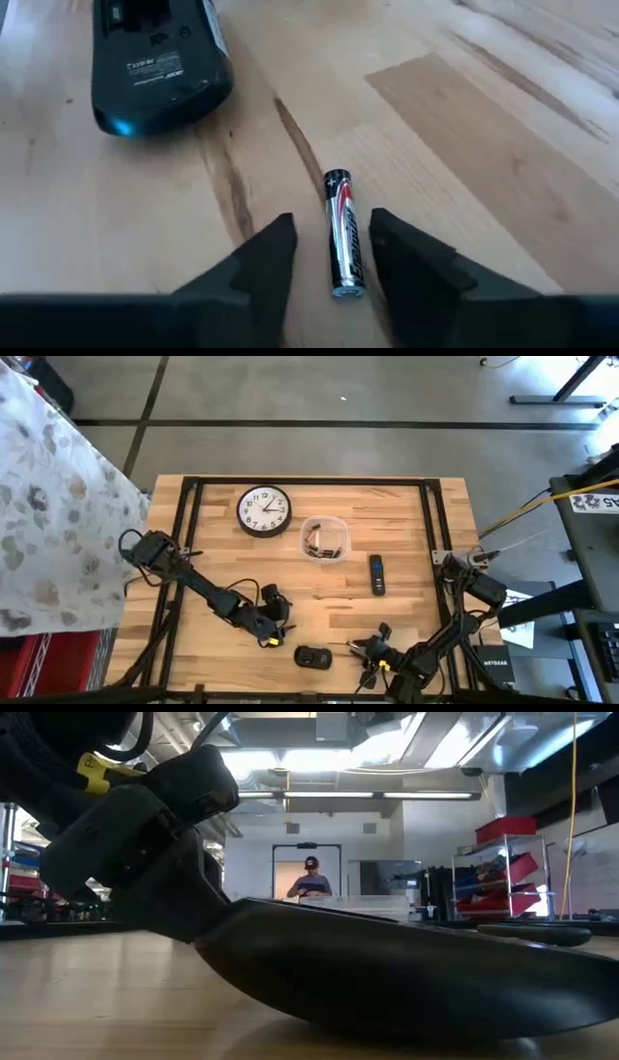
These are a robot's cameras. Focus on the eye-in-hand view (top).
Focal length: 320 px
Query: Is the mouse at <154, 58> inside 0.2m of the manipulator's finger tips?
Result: Yes
